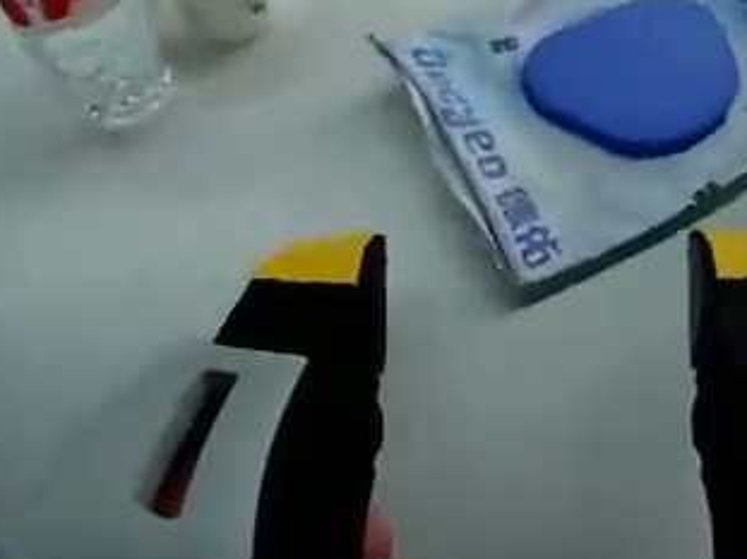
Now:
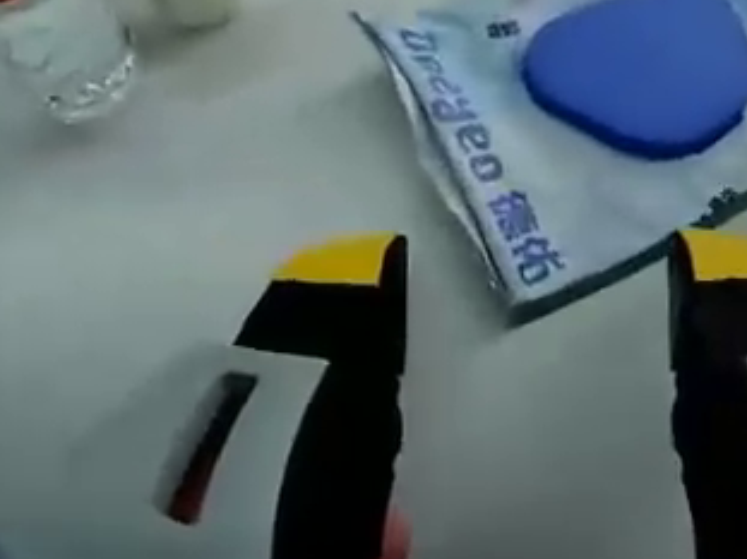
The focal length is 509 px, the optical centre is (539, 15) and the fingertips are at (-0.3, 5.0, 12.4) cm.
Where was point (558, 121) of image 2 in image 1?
[555, 126]
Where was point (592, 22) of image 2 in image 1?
[584, 36]
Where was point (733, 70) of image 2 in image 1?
[716, 75]
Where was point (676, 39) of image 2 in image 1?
[661, 48]
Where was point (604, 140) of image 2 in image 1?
[596, 141]
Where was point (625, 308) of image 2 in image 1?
[622, 291]
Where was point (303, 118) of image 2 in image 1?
[324, 127]
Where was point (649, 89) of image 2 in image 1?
[638, 95]
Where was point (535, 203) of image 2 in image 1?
[535, 197]
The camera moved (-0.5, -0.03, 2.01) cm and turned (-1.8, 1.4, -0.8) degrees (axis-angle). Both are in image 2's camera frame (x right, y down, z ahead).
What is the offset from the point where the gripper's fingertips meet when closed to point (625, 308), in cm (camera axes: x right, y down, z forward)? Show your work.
In image 1: (622, 291)
Lens distortion: too large to triangulate
Estimated depth ≈ 13.1 cm
Right of the camera ≈ 2.5 cm
Down from the camera ≈ 8.7 cm
Offset = (right, down, depth) − fingertips = (2.5, 8.7, 13.1) − (-0.3, 5.0, 12.4) = (2.8, 3.7, 0.7) cm
Between the fingers? no
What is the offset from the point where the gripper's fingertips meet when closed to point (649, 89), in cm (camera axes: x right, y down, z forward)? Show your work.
In image 1: (638, 95)
Lens distortion: small
With the camera's turn undone = (638, 95) rotated by (1.8, -1.4, 0.8) degrees = (624, 80)
Parallax in x = 624 − 649 = -25 px
Pixels from centre = 624 − 539 = 85 px
Depth = (focal length × move right − pixels from centre × move ahead) / parallax = (509 × (-0.5) − 85 × 2.01) / (-25) = (-254.5 − 170.85) / (-25) = -425.35 / (-25) = 17.0 cm
Right of the camera ≈ 3.8 cm
Down from the camera ≈ 2.6 cm
Offset = (right, down, depth) − fingertips = (3.8, 2.6, 17.0) − (-0.3, 5.0, 12.4) = (4.1, -2.4, 4.6) cm
Between the fingers? no
